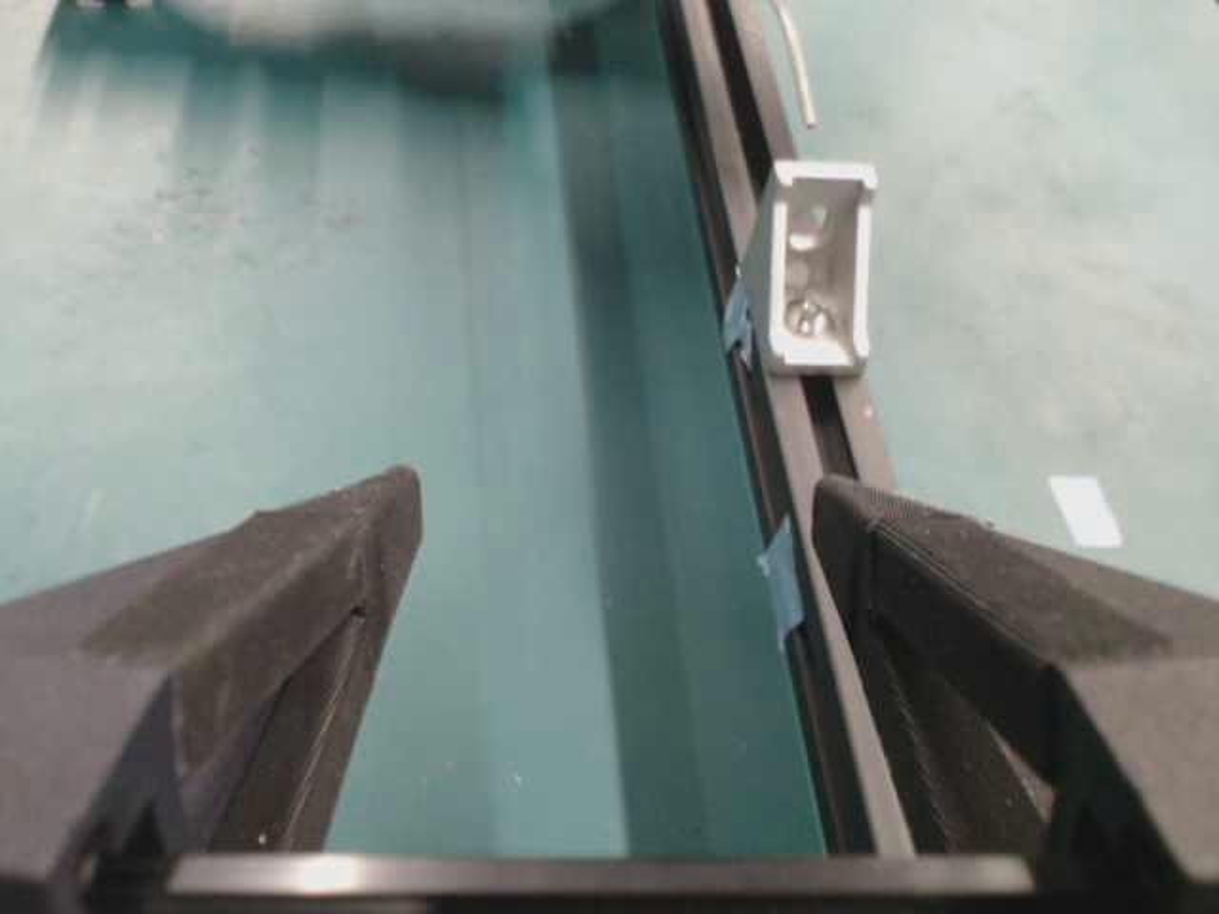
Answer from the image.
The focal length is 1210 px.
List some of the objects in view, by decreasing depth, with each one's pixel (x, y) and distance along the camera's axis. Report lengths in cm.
- white paper piece: [1082, 501], 26.1 cm
- blue tape: [738, 328], 24.2 cm
- silver metal bracket: [806, 265], 23.2 cm
- metal rail: [785, 440], 21.3 cm
- blue tape: [778, 566], 21.0 cm

